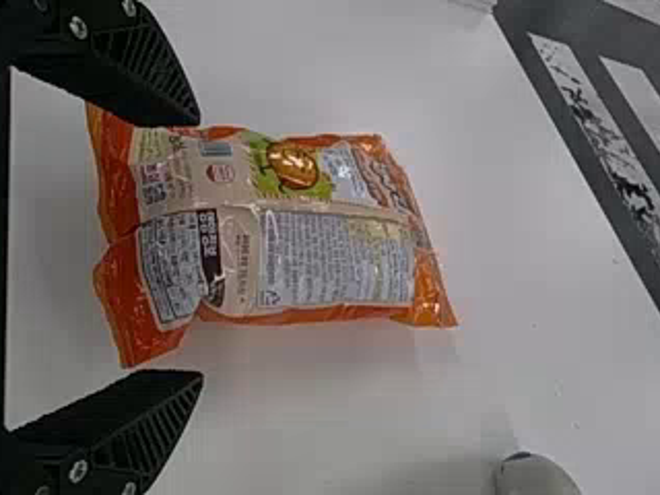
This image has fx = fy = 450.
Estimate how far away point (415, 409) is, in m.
0.310
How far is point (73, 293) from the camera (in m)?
0.244
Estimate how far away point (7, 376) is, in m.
0.213
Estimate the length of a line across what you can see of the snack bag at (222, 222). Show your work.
True size ~ 21.1 cm
Endpoints: (106, 237), (415, 198)
Apparent size = sqrt((415 - 106)**2 + (237 - 198)**2) = 311 px
